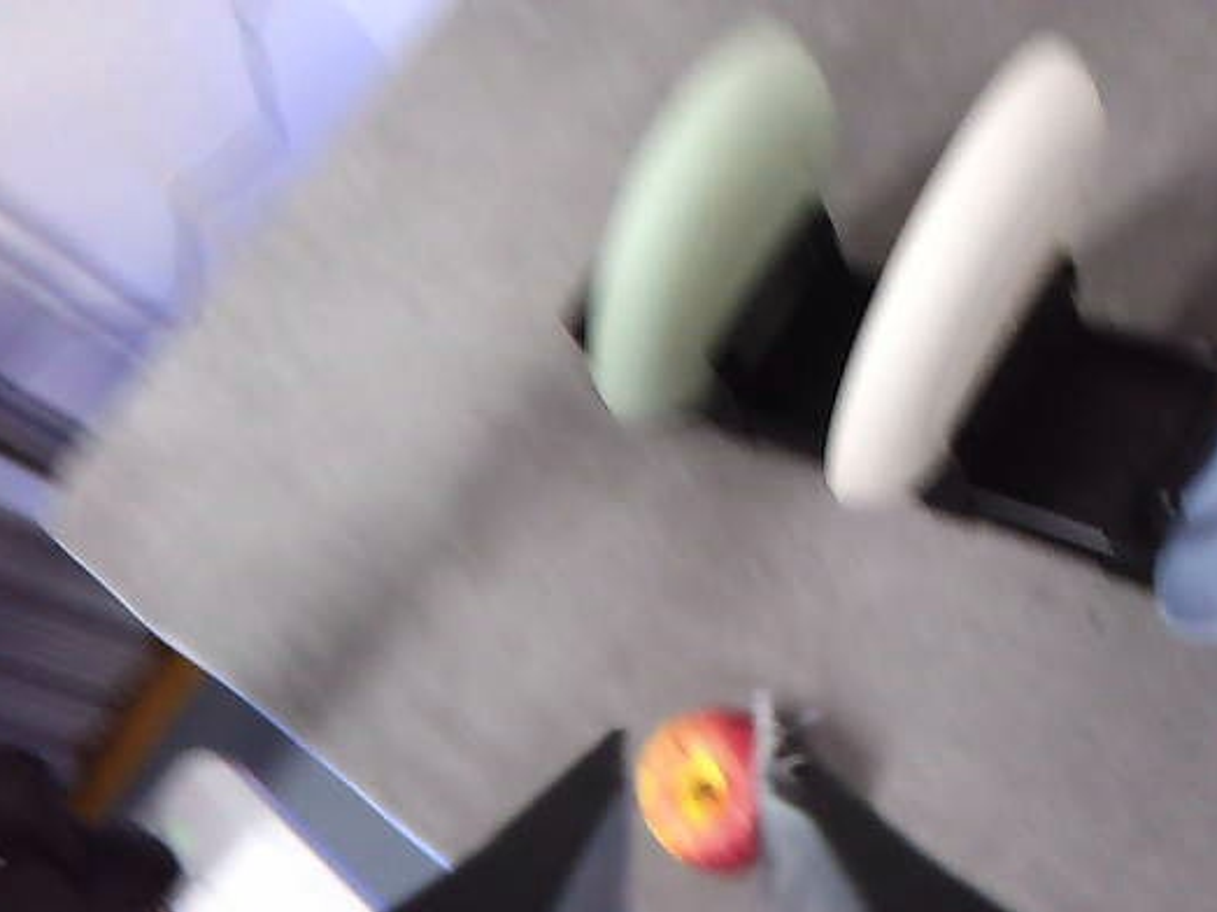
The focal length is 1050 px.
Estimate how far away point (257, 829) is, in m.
0.606
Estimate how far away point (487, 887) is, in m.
0.089
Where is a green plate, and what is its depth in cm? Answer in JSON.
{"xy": [706, 224], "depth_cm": 48.1}
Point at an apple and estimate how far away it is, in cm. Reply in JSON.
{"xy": [699, 799], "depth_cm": 44.0}
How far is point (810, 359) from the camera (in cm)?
58.4
